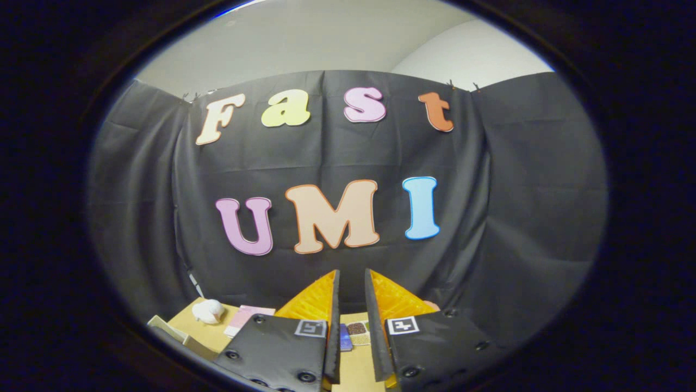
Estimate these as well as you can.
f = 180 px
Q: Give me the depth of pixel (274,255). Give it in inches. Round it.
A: 28 inches.
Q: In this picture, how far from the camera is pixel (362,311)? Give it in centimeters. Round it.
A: 70 centimeters.
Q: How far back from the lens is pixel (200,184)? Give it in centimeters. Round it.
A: 63 centimeters.
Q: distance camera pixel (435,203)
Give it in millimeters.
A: 781 millimeters.
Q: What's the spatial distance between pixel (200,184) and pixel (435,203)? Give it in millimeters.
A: 1152 millimeters.
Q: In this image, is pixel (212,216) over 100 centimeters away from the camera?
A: No.
